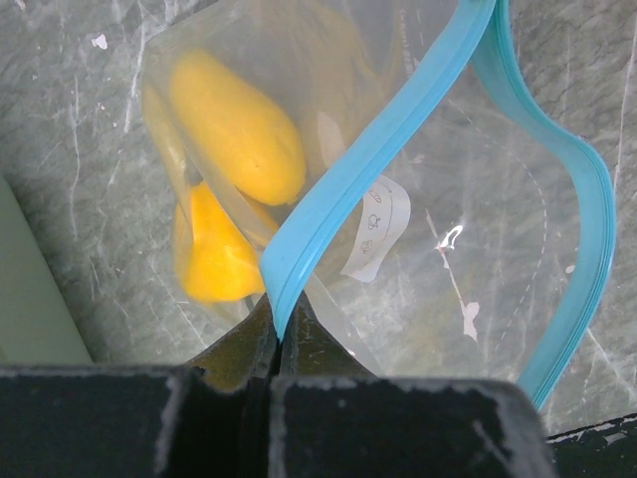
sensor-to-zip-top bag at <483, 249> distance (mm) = 331
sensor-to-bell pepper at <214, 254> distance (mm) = 267
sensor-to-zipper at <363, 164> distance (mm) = 102
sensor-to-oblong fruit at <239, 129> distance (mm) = 274
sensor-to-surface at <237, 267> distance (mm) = 267
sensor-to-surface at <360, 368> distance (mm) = 78
